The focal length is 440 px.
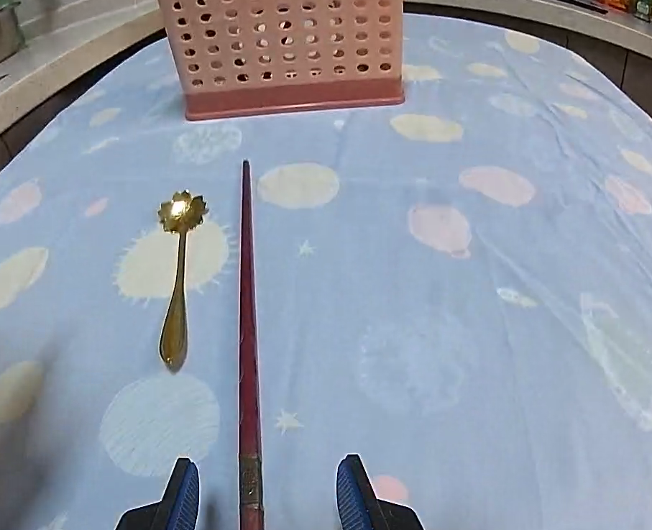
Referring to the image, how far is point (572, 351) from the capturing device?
173 millimetres

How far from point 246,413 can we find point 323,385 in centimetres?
3.1

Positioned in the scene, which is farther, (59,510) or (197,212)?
(197,212)

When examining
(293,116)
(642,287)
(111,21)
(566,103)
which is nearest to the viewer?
(642,287)

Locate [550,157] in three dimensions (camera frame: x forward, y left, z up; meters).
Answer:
(0.295, -0.165, 0.086)

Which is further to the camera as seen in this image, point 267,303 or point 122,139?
point 122,139

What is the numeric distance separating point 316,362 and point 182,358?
2.21 inches

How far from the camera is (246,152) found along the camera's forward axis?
0.986ft

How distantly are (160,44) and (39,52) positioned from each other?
20.8 centimetres

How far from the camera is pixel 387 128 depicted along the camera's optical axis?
0.319 meters

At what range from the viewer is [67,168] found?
0.318 m

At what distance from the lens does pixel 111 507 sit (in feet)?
0.417

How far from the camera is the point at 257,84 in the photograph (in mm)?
341

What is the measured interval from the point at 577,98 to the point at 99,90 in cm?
54.1

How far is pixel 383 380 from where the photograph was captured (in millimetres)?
166

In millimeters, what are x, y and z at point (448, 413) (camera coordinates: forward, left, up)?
(154, -46, -52)

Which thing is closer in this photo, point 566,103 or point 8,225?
point 8,225

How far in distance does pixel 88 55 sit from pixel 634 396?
0.669 metres

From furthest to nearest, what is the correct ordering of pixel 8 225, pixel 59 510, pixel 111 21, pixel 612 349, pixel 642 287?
1. pixel 111 21
2. pixel 8 225
3. pixel 642 287
4. pixel 612 349
5. pixel 59 510

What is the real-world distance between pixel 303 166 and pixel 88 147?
0.201 meters

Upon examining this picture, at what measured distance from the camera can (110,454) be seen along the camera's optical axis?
0.143 meters

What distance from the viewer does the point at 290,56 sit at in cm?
33.1

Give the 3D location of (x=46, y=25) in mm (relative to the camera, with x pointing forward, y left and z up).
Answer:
(793, 611, 614)
